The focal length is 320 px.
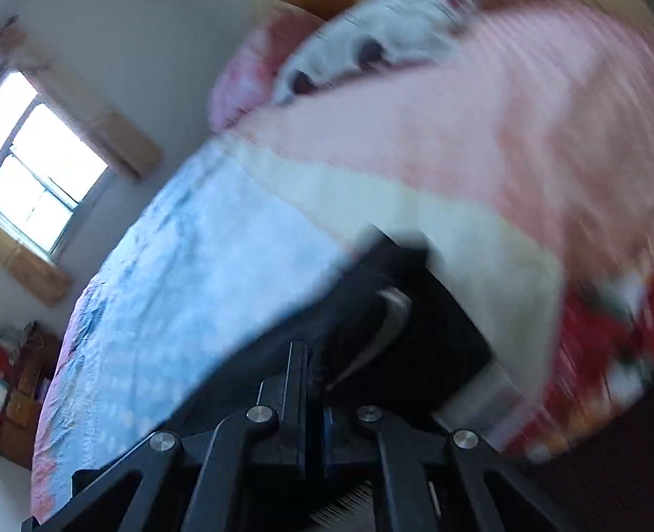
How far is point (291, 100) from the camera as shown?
75.8cm

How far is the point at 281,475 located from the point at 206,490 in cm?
1.9

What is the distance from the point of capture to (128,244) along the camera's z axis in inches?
44.32

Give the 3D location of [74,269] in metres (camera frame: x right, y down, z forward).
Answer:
(-2.039, 0.028, 1.948)

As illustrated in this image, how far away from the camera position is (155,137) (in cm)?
191.4

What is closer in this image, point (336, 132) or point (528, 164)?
point (528, 164)

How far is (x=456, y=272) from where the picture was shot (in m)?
0.14

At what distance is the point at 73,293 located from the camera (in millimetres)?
1986

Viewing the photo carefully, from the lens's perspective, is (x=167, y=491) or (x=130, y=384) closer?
(x=167, y=491)

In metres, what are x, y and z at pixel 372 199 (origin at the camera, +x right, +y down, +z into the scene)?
(0.037, -0.053, 0.248)

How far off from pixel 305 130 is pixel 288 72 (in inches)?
11.82

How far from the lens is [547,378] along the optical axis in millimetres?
111

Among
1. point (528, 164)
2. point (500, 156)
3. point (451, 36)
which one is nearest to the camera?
point (528, 164)

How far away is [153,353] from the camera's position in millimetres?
420

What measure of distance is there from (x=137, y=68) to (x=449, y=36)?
7.472 ft

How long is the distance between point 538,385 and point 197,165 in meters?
1.23

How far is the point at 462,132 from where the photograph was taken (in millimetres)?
219

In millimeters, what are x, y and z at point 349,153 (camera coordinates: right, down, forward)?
(27, -132, 353)

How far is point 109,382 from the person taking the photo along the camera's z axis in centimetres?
48.2

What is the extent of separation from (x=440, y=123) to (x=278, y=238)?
20.2cm

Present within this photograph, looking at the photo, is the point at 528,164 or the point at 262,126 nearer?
the point at 528,164

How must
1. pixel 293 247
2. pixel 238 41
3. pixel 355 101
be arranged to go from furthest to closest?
1. pixel 238 41
2. pixel 355 101
3. pixel 293 247

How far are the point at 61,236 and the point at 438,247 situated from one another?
8.984ft
